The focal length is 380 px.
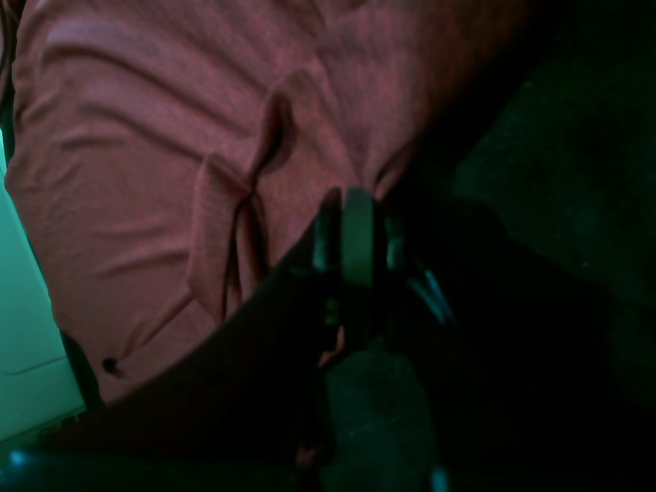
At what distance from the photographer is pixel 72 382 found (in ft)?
2.363

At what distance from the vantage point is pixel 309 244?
0.295 ft

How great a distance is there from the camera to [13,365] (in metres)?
0.697

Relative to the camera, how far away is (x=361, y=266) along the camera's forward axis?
0.284ft

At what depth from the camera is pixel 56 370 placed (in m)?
0.718

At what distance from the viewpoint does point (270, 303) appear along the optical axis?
7.5cm

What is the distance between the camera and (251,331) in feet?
0.224

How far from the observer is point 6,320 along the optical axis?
717mm

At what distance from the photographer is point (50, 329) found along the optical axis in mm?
737
